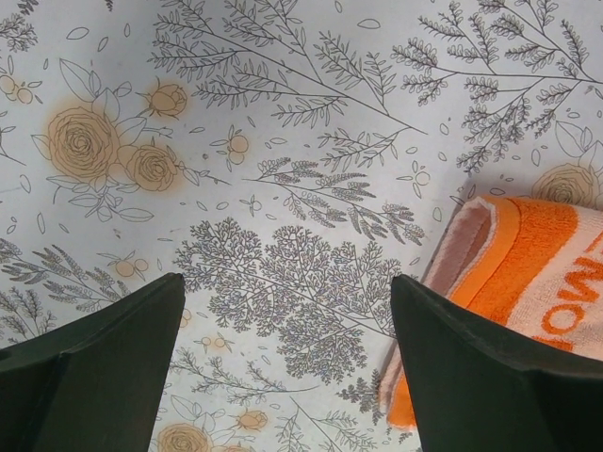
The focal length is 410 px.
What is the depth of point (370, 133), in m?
0.23
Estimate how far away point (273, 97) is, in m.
0.22
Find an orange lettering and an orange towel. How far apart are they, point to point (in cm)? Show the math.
Orange lettering: at (598, 272), depth: about 23.7 cm
Orange towel: at (573, 273), depth: about 23.8 cm
Offset in the image plane: about 1.5 cm
Depth offset = 23.8 - 23.7 = 0.1 cm
Total distance = sqrt(offset in the image plane^2 + depth offset^2) = sqrt(1.5^2 + 0.1^2) = 1.5 cm
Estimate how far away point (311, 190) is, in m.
0.24
